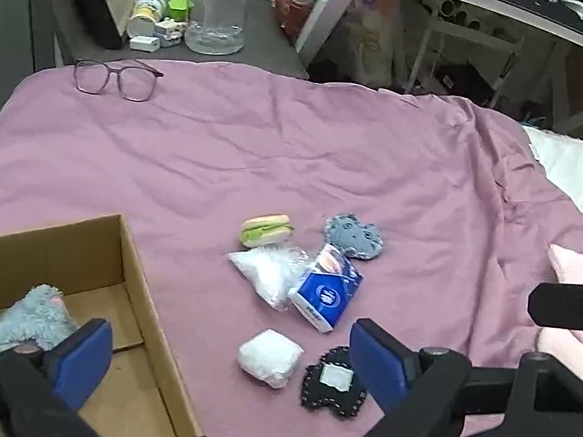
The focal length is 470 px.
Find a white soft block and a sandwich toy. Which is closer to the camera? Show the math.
White soft block: at (270, 357), depth ≈ 38.3 cm
Sandwich toy: at (268, 230), depth ≈ 47.1 cm
Comparison: 38.3 < 47.1
Closer: white soft block
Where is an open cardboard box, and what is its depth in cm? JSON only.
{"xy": [143, 301], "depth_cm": 34.9}
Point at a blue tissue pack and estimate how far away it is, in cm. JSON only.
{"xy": [326, 289], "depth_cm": 42.7}
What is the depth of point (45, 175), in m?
0.54
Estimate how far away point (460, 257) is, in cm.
51.2
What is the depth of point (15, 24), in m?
1.15
